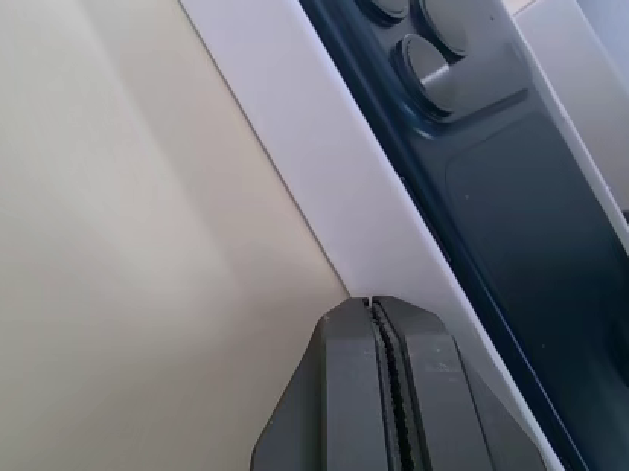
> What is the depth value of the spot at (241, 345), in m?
0.093 meters
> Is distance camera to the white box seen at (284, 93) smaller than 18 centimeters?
Yes
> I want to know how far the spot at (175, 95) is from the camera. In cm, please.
10.6 centimeters
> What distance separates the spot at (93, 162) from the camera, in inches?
3.6 inches
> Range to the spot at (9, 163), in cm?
8.2 centimeters
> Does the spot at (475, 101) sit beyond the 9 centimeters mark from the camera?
Yes
